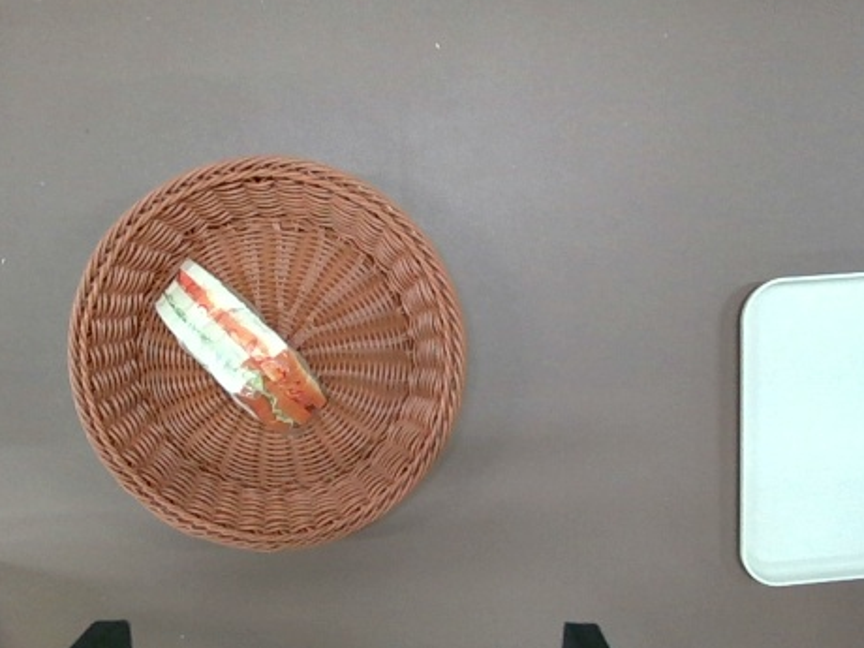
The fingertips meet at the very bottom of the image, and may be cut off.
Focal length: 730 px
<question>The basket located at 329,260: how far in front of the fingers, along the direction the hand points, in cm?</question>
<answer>It's 43.2 centimeters.</answer>
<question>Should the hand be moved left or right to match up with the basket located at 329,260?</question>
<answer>From what I can see, left.</answer>
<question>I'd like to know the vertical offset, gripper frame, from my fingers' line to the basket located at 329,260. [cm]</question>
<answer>Target offset 9.3 centimeters up.</answer>
